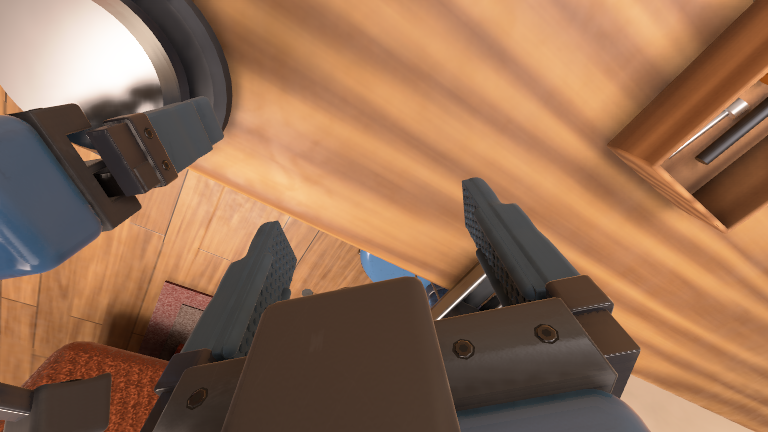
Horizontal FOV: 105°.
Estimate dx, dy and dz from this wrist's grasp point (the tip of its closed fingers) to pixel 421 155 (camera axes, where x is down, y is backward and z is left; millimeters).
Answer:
(-59, -117, -40)

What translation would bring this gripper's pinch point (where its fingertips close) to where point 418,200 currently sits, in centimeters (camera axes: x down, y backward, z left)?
(-1.9, -14.3, -4.0)

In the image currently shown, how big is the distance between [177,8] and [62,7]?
5.6 cm

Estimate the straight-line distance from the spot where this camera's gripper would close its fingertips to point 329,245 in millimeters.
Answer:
1161

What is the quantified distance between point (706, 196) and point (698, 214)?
44 millimetres

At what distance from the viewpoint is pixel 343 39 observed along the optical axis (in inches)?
8.79

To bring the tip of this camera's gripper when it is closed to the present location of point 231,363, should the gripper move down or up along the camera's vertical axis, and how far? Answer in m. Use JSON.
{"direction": "down", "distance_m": 0.033}

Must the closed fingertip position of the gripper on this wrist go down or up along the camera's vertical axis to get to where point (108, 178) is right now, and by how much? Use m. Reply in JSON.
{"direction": "up", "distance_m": 0.019}

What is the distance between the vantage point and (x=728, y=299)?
41.7cm

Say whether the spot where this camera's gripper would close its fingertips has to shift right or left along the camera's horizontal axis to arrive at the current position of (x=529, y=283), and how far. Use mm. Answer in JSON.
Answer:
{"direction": "right", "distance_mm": 48}

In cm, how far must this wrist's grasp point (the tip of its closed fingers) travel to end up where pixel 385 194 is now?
13.9

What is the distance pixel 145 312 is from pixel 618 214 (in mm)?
1846

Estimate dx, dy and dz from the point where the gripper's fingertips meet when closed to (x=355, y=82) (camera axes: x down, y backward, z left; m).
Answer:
(-0.111, -0.081, 0.018)

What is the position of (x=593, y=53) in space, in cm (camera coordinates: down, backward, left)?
(-13.1, -23.9, -16.9)

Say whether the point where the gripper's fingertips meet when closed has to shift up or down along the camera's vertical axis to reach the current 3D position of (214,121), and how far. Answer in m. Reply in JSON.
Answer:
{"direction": "up", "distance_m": 0.066}

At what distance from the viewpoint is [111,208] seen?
4.92 inches

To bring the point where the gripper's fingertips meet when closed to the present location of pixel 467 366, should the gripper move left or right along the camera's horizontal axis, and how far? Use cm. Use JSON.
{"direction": "right", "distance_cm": 2.2}

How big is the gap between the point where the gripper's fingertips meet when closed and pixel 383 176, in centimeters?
13.3

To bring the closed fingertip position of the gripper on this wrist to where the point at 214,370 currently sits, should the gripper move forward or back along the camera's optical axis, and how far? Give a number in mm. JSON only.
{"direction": "back", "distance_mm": 85}

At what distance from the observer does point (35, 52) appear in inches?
6.98
